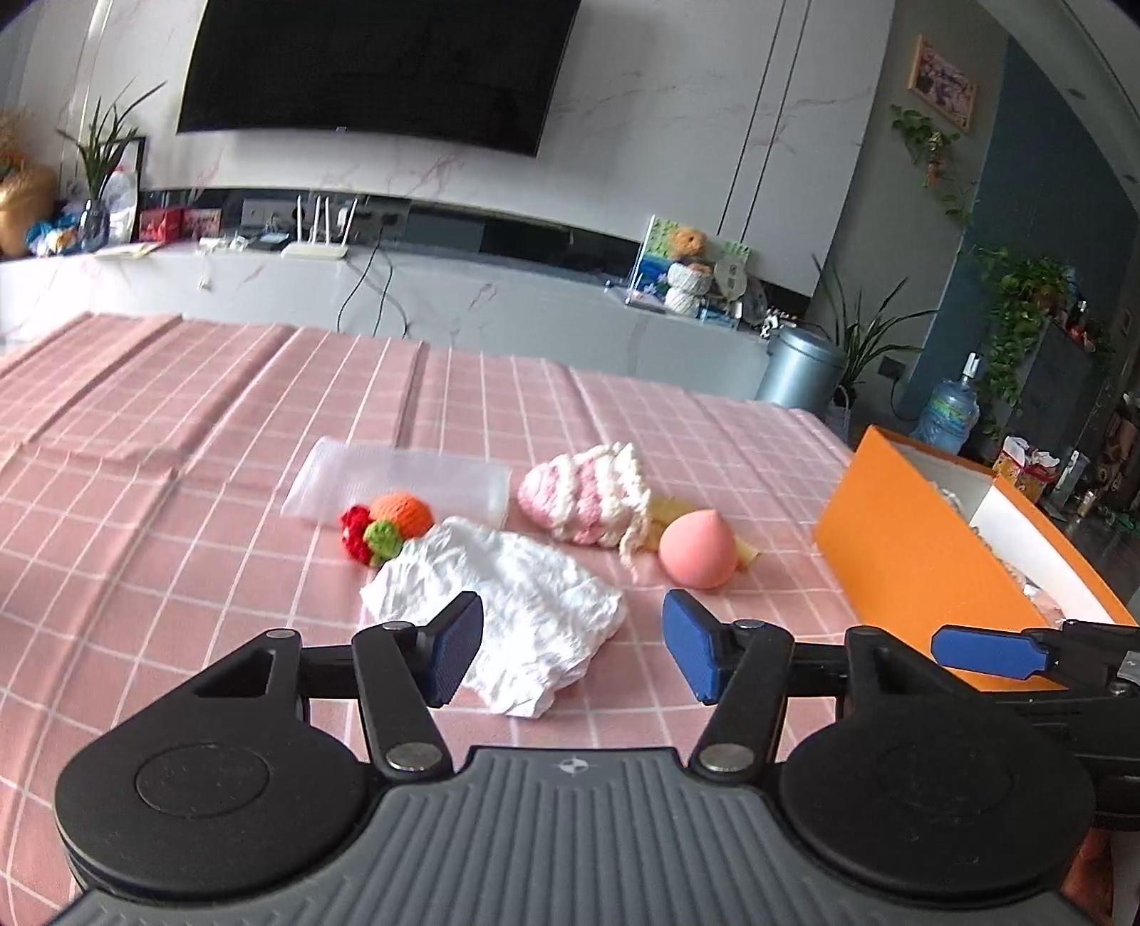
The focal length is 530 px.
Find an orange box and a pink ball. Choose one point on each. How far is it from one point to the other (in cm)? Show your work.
Orange box: at (908, 560), depth ≈ 32.0 cm
Pink ball: at (698, 548), depth ≈ 33.3 cm
Gap in the image plane ≈ 15.8 cm
Depth gap = 33.3 - 32.0 = 1.3 cm
Total distance = √(gap in the image plane² + depth gap²) = √(15.8² + 1.3²) = 15.9 cm
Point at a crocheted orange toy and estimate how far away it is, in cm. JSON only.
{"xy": [413, 518], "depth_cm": 28.5}
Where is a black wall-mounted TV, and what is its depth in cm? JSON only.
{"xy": [469, 72], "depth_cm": 119.7}
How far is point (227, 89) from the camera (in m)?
1.038
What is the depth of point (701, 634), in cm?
11.0
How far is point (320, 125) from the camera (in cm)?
119.8
